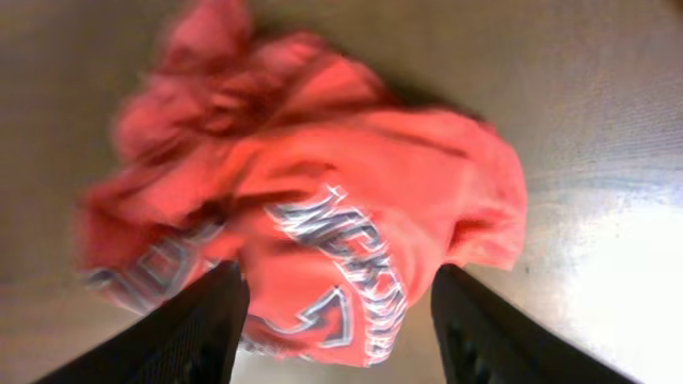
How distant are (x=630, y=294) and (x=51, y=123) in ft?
1.862

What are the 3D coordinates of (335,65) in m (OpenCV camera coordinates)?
(-0.002, -0.086, 0.237)

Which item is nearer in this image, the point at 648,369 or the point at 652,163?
the point at 652,163

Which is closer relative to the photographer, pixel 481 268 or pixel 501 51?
pixel 501 51

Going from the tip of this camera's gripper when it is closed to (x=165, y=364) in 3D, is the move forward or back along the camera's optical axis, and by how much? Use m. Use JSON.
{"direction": "back", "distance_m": 0.040}

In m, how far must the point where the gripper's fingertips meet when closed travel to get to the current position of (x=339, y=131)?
0.139

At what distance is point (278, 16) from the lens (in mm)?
275

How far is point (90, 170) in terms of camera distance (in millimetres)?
377

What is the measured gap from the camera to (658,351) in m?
0.269

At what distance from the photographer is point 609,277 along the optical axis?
0.863ft

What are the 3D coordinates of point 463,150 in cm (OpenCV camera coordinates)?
(8.5, -2.7, 23.5)

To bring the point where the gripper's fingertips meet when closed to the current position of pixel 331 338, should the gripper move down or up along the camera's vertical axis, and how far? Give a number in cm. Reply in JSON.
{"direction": "down", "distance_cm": 5.7}

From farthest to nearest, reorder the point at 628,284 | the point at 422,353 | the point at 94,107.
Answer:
the point at 94,107
the point at 422,353
the point at 628,284

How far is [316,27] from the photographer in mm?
270

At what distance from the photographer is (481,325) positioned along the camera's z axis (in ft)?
0.238

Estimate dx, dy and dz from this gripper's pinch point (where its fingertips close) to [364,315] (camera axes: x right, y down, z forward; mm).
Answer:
(16, 42, 121)

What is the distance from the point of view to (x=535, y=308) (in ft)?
0.937

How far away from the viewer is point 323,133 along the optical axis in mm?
213

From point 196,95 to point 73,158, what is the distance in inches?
9.11

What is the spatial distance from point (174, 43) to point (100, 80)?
14.0cm

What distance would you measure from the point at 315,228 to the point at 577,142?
7.70 inches

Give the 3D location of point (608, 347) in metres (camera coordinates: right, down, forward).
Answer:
(0.220, 0.127, 0.278)

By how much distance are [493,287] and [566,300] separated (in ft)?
0.181

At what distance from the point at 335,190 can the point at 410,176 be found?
0.167ft

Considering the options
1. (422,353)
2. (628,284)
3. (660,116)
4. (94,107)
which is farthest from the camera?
(94,107)

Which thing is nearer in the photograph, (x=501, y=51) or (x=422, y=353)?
(x=501, y=51)

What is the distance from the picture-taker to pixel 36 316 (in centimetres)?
48.2
